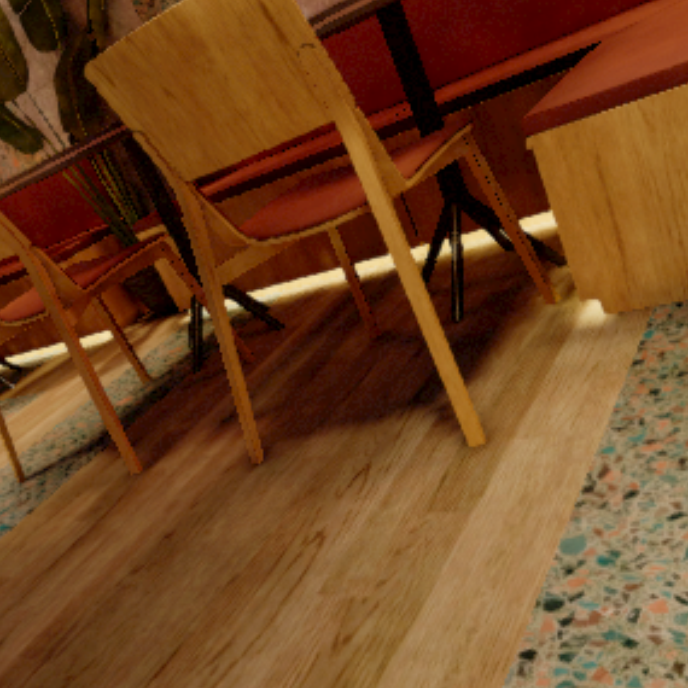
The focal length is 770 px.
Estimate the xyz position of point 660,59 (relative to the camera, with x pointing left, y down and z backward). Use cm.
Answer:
(-57, -50, -147)

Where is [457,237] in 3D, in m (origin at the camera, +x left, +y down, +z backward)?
(-0.29, -0.26, -2.04)

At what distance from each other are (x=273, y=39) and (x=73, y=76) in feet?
7.11

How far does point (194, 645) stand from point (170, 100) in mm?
930

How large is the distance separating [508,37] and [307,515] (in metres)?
1.85

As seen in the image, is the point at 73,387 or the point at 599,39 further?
the point at 73,387

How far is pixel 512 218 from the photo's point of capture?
176 cm

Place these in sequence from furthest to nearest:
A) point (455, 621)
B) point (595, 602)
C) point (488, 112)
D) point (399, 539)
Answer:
point (488, 112)
point (399, 539)
point (455, 621)
point (595, 602)

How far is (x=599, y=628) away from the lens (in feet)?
2.94

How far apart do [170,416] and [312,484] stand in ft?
2.86

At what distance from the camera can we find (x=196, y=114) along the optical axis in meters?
1.40

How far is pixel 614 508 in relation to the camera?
1.08m

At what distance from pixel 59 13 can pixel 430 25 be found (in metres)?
1.63

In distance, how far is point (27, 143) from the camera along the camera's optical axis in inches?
133

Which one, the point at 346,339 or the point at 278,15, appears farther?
the point at 346,339

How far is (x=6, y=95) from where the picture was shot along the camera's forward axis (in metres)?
3.11

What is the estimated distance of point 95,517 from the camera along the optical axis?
1.82 metres

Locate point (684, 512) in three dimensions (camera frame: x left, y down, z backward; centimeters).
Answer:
(-45, 23, -102)

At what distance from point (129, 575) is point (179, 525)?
0.51 feet

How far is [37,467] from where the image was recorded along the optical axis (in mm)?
2358

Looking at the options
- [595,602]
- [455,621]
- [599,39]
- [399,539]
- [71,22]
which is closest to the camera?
[595,602]

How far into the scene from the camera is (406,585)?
3.65 feet
